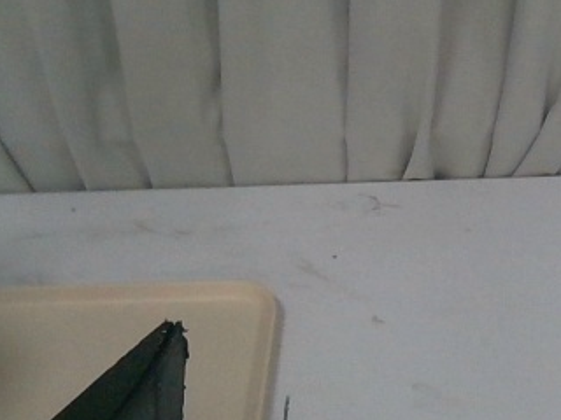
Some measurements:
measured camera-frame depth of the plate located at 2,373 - 0.470 metres
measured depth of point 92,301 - 0.518 metres
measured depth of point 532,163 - 0.588 metres
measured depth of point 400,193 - 0.601 metres
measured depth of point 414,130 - 0.564 metres
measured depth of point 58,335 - 0.495 metres
